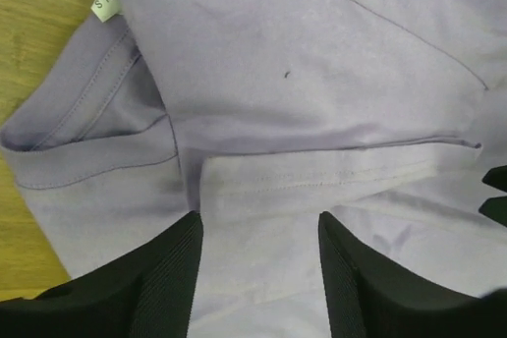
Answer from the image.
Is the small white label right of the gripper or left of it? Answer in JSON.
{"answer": "left"}
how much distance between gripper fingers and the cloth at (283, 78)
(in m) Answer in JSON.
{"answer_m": 0.090}
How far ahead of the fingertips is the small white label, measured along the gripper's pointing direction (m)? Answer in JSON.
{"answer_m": 0.078}
